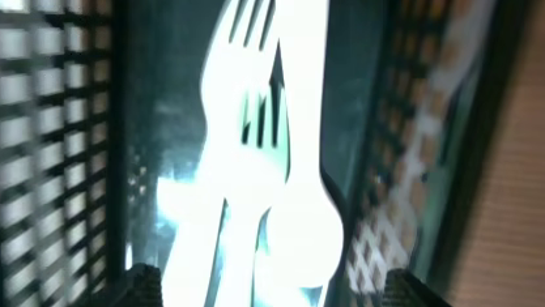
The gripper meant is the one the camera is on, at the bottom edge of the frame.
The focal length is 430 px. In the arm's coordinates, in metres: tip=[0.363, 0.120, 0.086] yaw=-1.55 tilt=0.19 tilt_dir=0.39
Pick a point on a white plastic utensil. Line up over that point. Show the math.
White plastic utensil: at (303, 218)
Where the gripper would land: (284, 174)
Gap right in the picture ≈ 0.009 m
Gap up in the picture ≈ -0.020 m
Picture right, in the arm's axes = (cos(yaw), sin(yaw)) = (cos(-1.55), sin(-1.55)) = (0.021, -1.000)
Picture up, in the arm's axes = (-sin(yaw), cos(yaw)) = (1.000, 0.021)
Move = gap right · picture right + gap up · picture up = 0.009 · (0.021, -1.000) + (-0.020) · (1.000, 0.021) = (-0.020, -0.009) m
Target = tip + move = (0.363, 0.120) + (-0.020, -0.009) = (0.343, 0.111) m
Length of the move = √((-0.020)² + (-0.009)²) = 0.022 m
Lined up before the move (within 0.02 m)? 0.022 ≥ 0.02, so no
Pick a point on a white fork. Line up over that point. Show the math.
White fork: at (239, 62)
Where the gripper would land: (284, 174)
Gap right in the picture ≈ -0.019 m
Gap up in the picture ≈ 0.047 m
Picture right, in the arm's axes = (cos(yaw), sin(yaw)) = (cos(-1.55), sin(-1.55)) = (0.021, -1.000)
Picture up, in the arm's axes = (-sin(yaw), cos(yaw)) = (1.000, 0.021)
Move = gap right · picture right + gap up · picture up = -0.019 · (0.021, -1.000) + 0.047 · (1.000, 0.021) = (0.047, 0.020) m
Target = tip + move = (0.363, 0.120) + (0.047, 0.020) = (0.410, 0.140) m
Length of the move = √(0.047² + 0.020²) = 0.051 m
Lined up before the move (within 0.02 m)? 0.051 ≥ 0.02, so no
